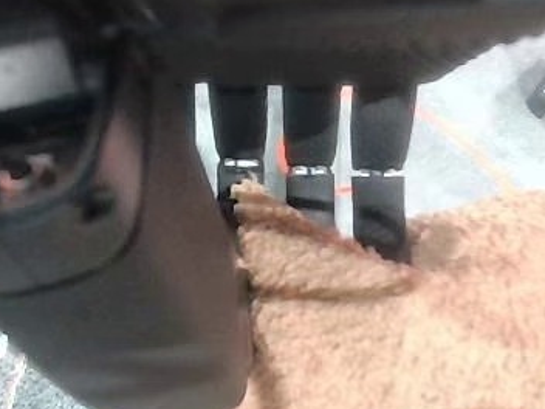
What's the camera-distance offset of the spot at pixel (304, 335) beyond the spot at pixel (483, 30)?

5.0 centimetres.

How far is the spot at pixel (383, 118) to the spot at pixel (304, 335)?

5.5 centimetres.

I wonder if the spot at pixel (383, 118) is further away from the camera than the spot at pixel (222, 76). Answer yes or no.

Yes.

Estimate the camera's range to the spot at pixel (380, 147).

11.5 centimetres.

